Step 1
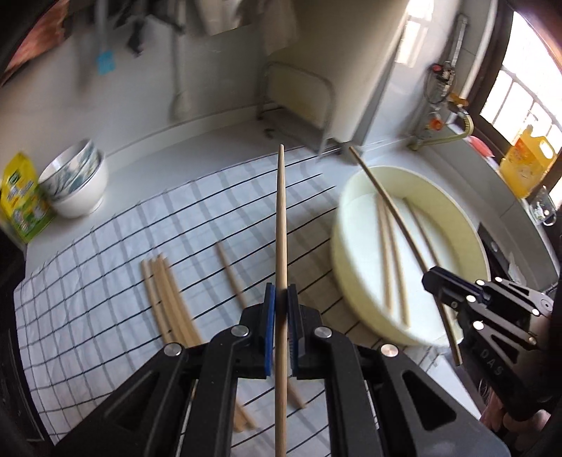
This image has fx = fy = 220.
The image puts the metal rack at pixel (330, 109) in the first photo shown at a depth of 32.0 cm.
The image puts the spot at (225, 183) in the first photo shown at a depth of 32.7 cm.
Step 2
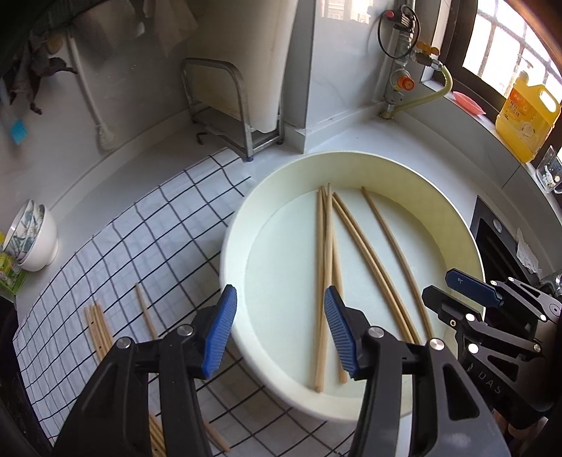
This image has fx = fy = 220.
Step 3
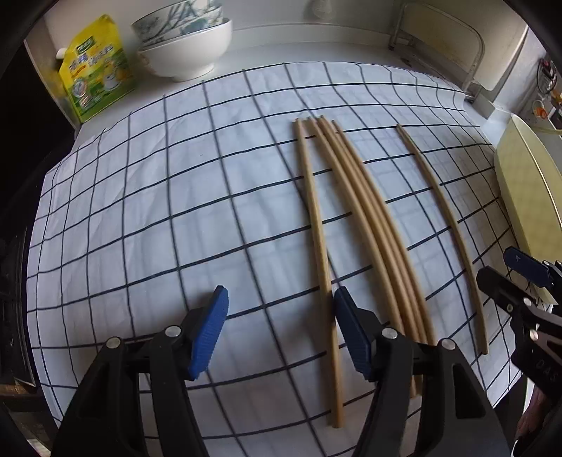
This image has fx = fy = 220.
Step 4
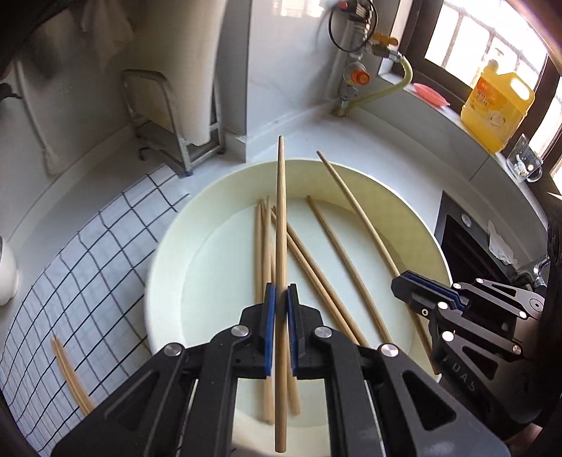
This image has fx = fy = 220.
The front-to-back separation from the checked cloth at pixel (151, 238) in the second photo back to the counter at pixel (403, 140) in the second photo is 13.6 cm.
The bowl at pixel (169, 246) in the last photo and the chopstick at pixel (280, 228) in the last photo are 10.2 cm apart.
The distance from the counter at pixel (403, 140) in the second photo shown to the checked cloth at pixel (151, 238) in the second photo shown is 54.1 cm.
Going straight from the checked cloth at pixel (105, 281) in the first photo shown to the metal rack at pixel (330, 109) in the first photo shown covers 44.7 cm.
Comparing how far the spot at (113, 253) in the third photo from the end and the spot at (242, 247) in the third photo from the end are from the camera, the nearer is the spot at (242, 247) in the third photo from the end.
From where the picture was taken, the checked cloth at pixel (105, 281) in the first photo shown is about 22.6 cm away.
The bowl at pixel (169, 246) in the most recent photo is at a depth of 17.0 cm.
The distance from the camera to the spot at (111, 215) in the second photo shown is 29.7 cm.
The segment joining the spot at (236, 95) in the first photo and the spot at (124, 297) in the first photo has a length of 46.2 cm.
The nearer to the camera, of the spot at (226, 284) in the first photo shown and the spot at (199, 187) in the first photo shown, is the spot at (226, 284) in the first photo shown.
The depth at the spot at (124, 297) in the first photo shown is 22.2 cm.
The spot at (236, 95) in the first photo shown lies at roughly 41.6 cm from the camera.
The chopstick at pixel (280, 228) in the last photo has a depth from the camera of 14.3 cm.
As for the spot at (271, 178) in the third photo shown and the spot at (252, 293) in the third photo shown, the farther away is the spot at (271, 178) in the third photo shown.
